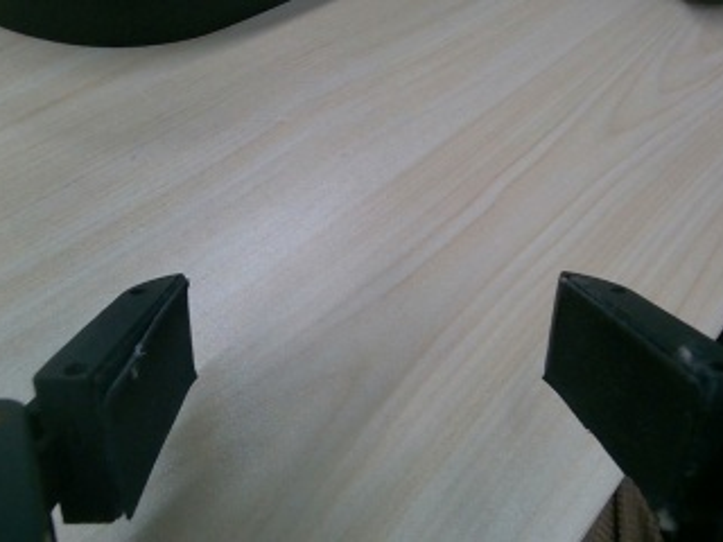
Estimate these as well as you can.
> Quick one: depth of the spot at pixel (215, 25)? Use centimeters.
roughly 16.9 cm
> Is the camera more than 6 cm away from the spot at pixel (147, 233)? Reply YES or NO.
YES
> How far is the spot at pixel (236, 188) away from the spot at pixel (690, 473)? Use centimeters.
roughly 12.6 cm
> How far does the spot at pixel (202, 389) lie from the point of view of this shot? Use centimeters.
roughly 12.4 cm
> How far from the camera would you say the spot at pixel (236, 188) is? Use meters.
roughly 0.149 m
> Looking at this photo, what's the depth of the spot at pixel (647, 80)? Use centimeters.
roughly 21.6 cm
